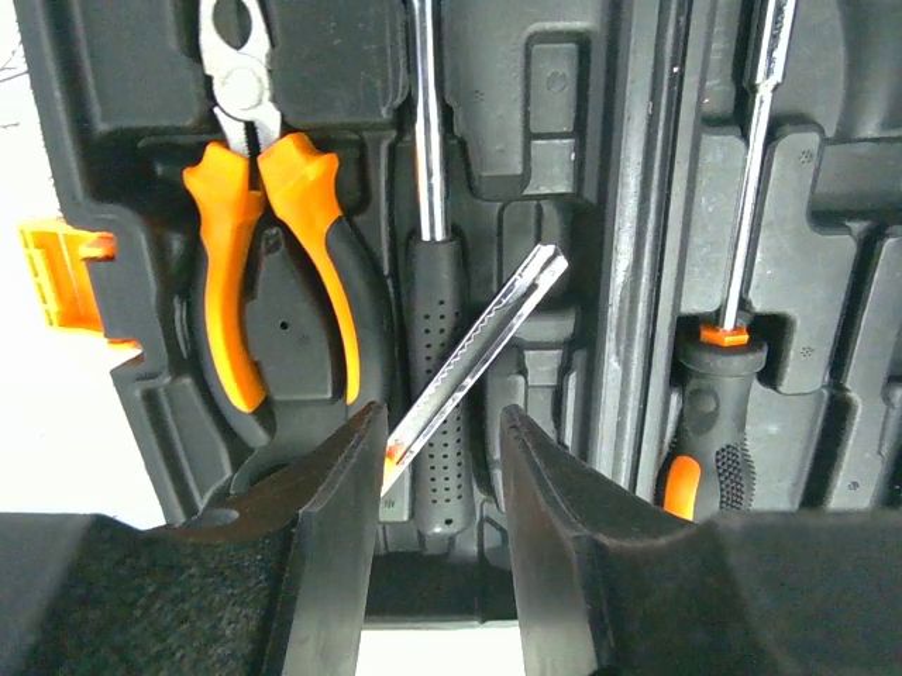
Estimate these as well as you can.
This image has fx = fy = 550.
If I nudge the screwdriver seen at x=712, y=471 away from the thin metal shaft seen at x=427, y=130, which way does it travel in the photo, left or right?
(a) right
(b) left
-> a
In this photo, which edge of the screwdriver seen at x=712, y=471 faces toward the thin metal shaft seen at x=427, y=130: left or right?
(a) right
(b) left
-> b
